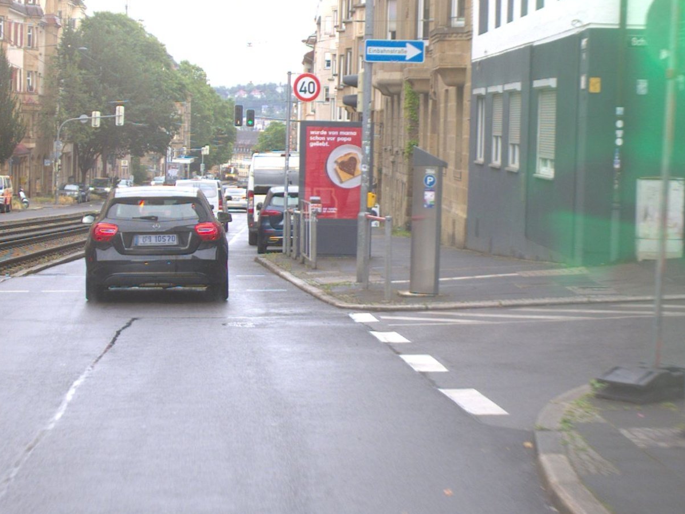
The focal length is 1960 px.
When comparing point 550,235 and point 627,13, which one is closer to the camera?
point 627,13

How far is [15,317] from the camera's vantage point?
67.9 ft

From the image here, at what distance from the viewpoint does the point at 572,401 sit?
13254 millimetres

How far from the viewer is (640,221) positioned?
88.0ft

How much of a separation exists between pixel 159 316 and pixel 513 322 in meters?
3.78

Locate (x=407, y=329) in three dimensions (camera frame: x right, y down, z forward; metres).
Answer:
(0.65, 0.71, 19.58)

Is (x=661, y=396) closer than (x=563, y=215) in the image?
Yes

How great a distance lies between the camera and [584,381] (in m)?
15.2

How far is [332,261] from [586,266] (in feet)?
17.9

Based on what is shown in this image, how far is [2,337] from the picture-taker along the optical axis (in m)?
18.2

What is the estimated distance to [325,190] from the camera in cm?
3702

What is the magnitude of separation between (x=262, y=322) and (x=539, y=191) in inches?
542

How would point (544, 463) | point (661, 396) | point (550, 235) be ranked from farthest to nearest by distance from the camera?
point (550, 235) → point (661, 396) → point (544, 463)

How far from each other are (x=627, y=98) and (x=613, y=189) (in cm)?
123

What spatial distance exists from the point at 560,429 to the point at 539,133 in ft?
72.5

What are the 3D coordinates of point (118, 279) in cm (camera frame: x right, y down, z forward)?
(-268, 27, 2339)

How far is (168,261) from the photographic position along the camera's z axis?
23365 mm

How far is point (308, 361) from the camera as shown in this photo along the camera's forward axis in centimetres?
1681

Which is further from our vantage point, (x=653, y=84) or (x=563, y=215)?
(x=563, y=215)

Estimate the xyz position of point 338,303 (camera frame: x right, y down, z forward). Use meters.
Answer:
(-0.05, 0.55, 23.19)

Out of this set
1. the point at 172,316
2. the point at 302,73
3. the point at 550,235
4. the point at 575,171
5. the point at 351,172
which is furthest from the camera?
the point at 302,73

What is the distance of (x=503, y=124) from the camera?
4122 centimetres

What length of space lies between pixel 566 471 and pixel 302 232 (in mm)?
29472
